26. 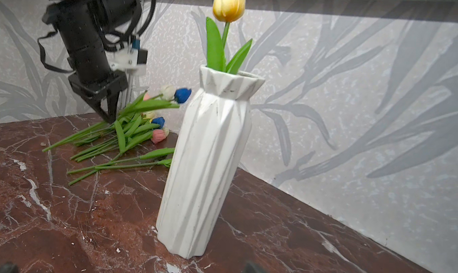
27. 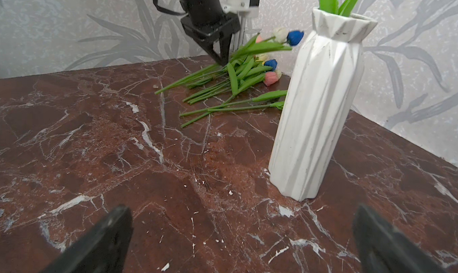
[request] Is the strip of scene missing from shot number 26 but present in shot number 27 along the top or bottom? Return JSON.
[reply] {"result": "bottom"}
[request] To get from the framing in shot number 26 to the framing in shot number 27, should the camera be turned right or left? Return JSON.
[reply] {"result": "left"}
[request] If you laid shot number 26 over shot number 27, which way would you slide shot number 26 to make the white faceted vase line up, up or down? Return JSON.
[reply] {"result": "up"}
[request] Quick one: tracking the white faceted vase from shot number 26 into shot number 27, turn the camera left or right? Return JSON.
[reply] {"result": "right"}
